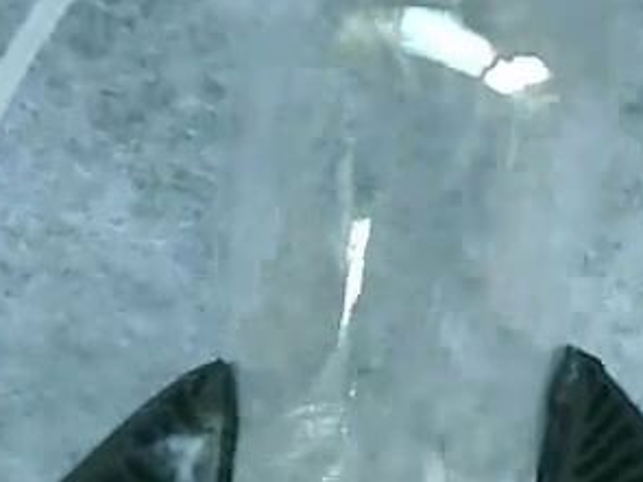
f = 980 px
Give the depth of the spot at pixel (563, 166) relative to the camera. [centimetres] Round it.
12

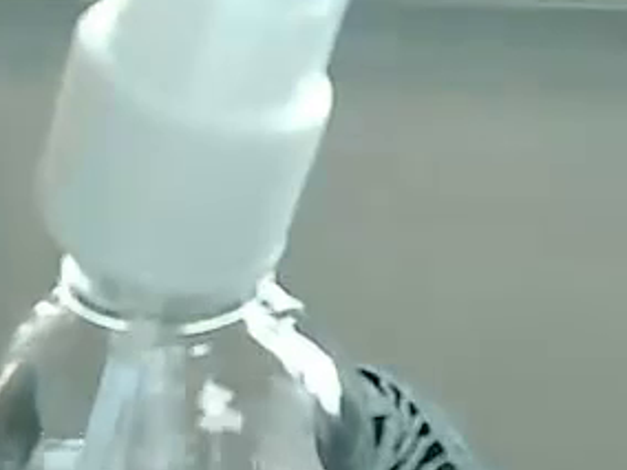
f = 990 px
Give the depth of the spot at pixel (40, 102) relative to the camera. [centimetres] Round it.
47

